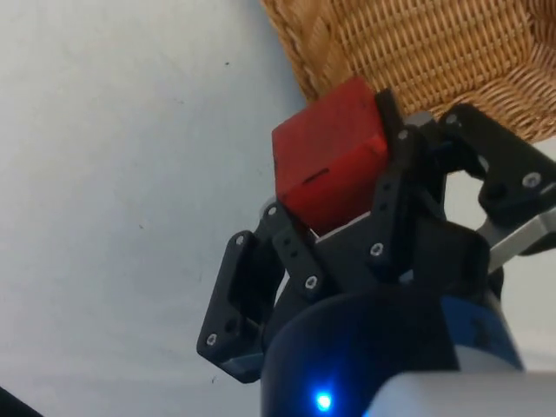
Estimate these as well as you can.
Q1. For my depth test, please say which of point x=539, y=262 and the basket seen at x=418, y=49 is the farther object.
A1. point x=539, y=262

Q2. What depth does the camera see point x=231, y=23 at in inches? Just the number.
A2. 15.0

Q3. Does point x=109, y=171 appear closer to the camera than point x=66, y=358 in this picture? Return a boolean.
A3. true

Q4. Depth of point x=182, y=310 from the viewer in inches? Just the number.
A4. 22.5

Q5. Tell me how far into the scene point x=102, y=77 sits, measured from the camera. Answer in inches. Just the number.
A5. 15.9

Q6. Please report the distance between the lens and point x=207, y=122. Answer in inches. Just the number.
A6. 16.9

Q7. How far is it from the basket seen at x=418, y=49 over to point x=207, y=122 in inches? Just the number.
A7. 6.7

